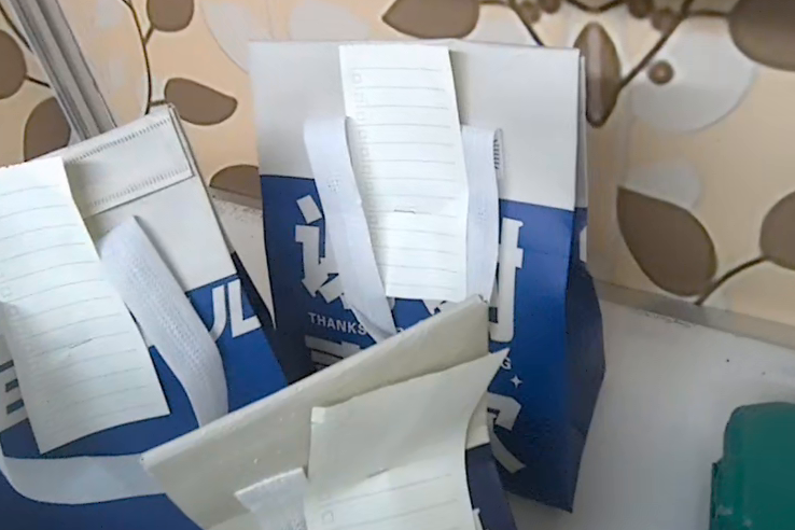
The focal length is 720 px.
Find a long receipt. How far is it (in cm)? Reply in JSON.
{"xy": [77, 346], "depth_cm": 38.6}
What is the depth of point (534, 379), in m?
0.41
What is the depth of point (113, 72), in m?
0.80
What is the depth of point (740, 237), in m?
0.52
